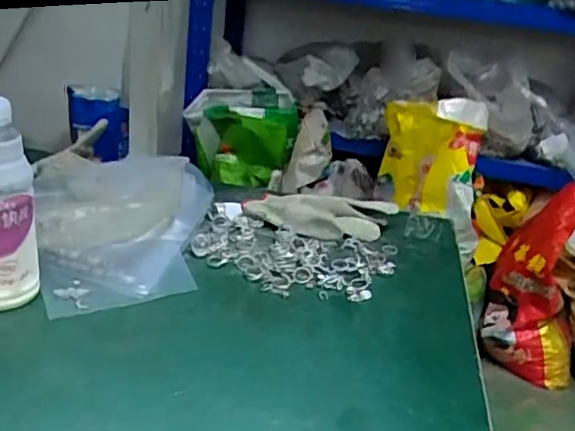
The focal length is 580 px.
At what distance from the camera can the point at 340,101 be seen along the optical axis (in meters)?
1.973

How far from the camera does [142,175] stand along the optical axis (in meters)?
0.694

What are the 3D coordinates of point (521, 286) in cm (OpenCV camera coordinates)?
(66.8, 20.3, 169.8)

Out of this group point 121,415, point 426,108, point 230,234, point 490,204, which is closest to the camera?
point 121,415

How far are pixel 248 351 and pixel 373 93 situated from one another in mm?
1373

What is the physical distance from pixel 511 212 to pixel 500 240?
0.318 feet

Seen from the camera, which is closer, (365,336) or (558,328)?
(365,336)

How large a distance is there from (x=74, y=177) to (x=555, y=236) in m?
1.293

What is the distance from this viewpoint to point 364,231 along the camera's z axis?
777mm

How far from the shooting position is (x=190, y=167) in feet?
2.392

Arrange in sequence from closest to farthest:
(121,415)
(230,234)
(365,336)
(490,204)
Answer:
(121,415) → (365,336) → (230,234) → (490,204)

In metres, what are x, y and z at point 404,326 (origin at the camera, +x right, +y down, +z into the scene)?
(0.120, 0.114, 0.601)

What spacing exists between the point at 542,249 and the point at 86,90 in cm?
159.0

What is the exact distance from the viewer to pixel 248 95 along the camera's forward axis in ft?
6.221

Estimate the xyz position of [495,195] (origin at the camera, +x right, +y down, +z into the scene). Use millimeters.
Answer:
(638, -62, 1821)

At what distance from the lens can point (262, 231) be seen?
0.766m

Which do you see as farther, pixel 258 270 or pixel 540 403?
pixel 540 403

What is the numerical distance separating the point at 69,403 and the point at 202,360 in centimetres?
11.5

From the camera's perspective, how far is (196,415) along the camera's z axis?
45.7 cm

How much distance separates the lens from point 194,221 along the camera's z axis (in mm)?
748

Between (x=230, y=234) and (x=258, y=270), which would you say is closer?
(x=258, y=270)

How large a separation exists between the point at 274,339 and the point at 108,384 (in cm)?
15.9

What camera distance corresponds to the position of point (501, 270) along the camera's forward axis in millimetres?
1768
